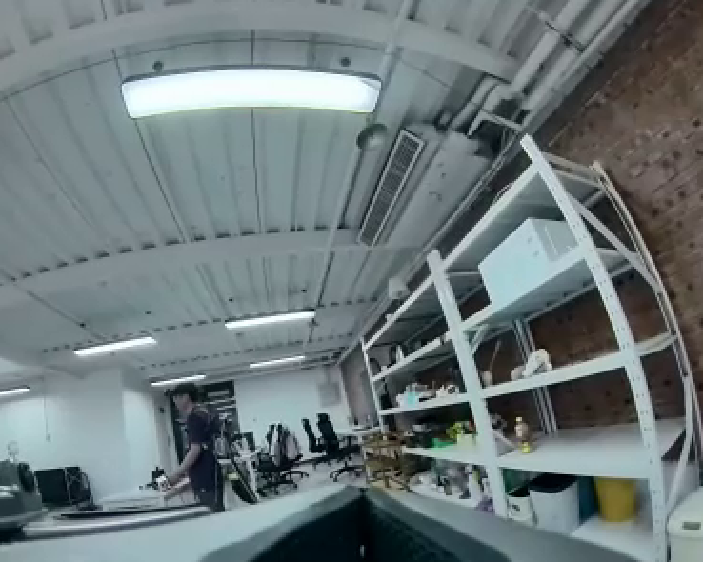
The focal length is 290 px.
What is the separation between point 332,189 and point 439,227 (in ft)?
3.412

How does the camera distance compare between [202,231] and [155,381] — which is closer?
[202,231]

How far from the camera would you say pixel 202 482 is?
5.884ft

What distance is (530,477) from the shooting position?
160.1 centimetres

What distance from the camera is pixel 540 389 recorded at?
5.346ft

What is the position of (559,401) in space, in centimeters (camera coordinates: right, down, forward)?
(141.4, 75.2, 154.6)

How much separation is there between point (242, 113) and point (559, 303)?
2275 mm

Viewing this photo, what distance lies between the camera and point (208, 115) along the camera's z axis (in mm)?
1626

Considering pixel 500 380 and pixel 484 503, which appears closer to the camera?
pixel 484 503

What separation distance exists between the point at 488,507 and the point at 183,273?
3.536m

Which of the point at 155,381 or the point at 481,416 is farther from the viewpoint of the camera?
the point at 155,381

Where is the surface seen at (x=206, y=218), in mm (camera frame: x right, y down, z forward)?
(-1241, -576, 2394)

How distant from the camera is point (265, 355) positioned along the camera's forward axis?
5.780 meters

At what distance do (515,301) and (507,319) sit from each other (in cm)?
52.6

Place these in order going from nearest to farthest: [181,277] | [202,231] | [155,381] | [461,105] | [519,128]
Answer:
[519,128], [461,105], [202,231], [181,277], [155,381]

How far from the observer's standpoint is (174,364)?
5456mm

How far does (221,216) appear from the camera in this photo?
7.969 ft

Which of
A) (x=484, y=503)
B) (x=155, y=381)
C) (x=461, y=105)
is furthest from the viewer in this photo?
(x=155, y=381)

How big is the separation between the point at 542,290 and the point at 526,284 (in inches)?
5.40

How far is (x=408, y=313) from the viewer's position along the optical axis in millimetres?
2560

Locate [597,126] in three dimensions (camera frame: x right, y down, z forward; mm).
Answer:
(1362, -964, 1292)

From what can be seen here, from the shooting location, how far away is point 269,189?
7.575 ft

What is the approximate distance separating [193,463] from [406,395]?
6.628 feet
